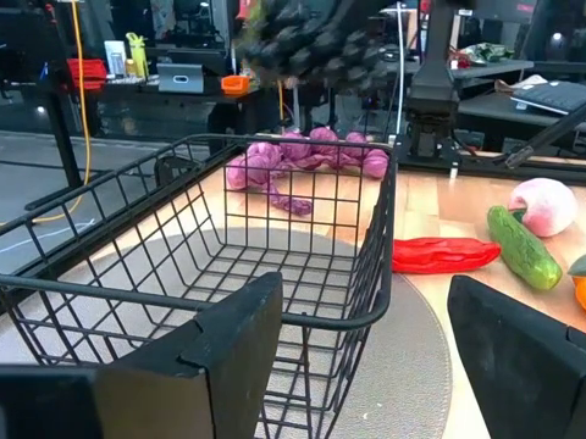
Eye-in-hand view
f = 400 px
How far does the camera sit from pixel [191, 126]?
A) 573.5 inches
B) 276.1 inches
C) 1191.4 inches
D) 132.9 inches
D

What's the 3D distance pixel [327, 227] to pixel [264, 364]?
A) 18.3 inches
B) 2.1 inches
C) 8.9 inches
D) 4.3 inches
A

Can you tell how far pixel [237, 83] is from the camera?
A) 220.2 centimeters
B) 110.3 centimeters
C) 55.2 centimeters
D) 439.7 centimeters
A

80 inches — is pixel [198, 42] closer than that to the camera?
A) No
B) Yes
A

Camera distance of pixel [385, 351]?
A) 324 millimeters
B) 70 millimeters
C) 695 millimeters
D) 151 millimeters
A

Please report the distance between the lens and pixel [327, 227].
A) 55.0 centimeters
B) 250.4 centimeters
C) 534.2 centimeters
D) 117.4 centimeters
A

